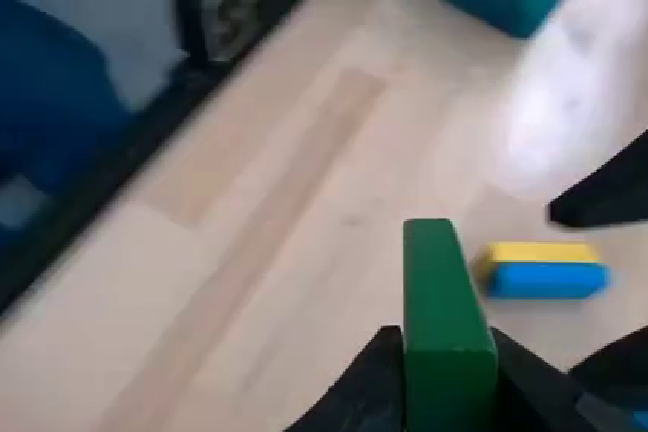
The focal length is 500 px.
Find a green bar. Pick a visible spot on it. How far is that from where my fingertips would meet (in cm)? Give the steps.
Where the fingertips would meet: at (435, 359), depth: about 10.9 cm
Green bar: at (452, 354), depth: about 8.0 cm
Forward = object depth - fingertip depth = 8.0 - 10.9 = -2.9 cm
Right of the fingertips: about 0.0 cm
Down from the fingertips: about -0.6 cm
Distance = sqrt(forward^2 + right^2 + down^2) = sqrt((-2.9)^2 + 0.0^2 + (-0.6)^2) = 3.0 cm
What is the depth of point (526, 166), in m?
0.377
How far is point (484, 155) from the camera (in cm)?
37.1
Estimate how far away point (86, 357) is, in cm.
24.3
